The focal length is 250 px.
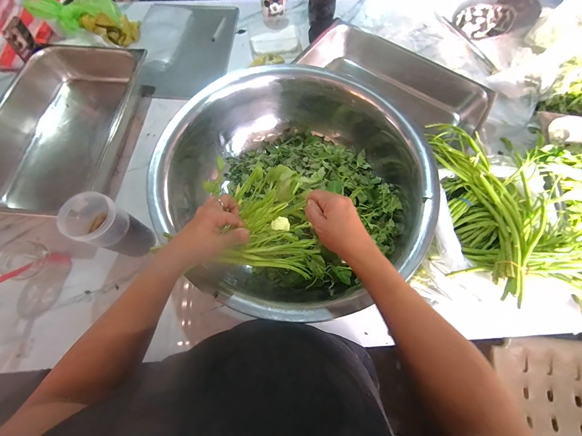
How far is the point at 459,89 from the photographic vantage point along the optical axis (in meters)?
0.718

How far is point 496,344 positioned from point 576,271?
0.471 m

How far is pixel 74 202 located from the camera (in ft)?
1.510

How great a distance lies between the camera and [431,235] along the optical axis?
0.449 m

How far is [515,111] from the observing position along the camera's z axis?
0.767 metres

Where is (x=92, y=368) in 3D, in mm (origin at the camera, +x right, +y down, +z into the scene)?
(-234, 178, 294)

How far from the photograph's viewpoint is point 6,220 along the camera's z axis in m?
0.619

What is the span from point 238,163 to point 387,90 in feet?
1.827

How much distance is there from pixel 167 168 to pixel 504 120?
969 mm

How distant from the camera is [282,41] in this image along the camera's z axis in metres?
0.852

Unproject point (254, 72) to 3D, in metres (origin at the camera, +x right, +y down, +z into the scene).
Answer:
(-0.085, -0.341, 0.583)

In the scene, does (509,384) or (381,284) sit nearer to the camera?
(381,284)

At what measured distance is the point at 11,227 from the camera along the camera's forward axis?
0.617 metres

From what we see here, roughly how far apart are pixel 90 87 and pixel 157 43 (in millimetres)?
281

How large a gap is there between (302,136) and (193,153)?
0.958 ft

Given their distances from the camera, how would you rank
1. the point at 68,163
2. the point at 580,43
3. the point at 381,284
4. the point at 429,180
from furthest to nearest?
the point at 580,43 → the point at 68,163 → the point at 429,180 → the point at 381,284

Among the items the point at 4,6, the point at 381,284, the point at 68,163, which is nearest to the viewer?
the point at 381,284

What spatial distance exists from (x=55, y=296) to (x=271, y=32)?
101.8 centimetres

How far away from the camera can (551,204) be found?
0.505 metres

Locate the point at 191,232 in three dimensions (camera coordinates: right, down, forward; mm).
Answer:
(-140, 21, 351)

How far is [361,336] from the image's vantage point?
0.540m

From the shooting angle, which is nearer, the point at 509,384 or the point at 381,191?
the point at 381,191

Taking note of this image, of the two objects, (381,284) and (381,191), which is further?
(381,191)
